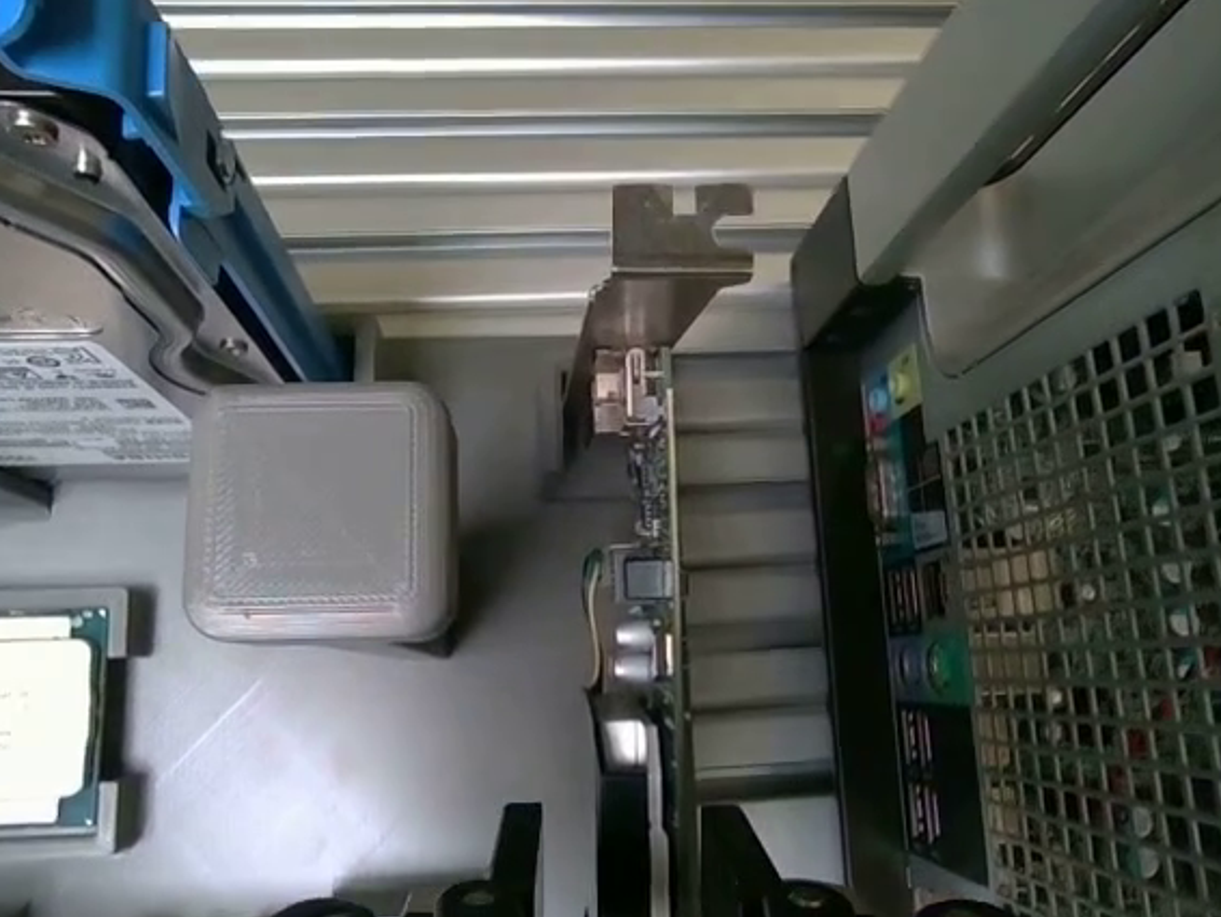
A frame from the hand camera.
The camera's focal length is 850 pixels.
Prompt: Suppose a cable pulls the CPU and the translucent block at pixel x=322, y=514 toward the lens at the same speed. Does the CPU arrive first?
Response: No

Prompt: Which has less clearance from the photo's top edge, the hard drive or the gpu?
Response: The hard drive

Prompt: Poking the CPU so it drifts away from the translucent block at pixel x=322, y=514: left or right side, as the camera sees it?
Response: Right

Prompt: When handing tools across in bottom-to-top image order, which of the translucent block at pixel x=322, y=514 or the hard drive passes over first?
Response: The translucent block

Prompt: Which way, right or left in the camera's view, would the hard drive move if kicked on the side turned away from the translucent block at pixel x=322, y=514?
Response: Right

Prompt: Would pushing the gpu toward the CPU send it rightward in this image?
Response: No

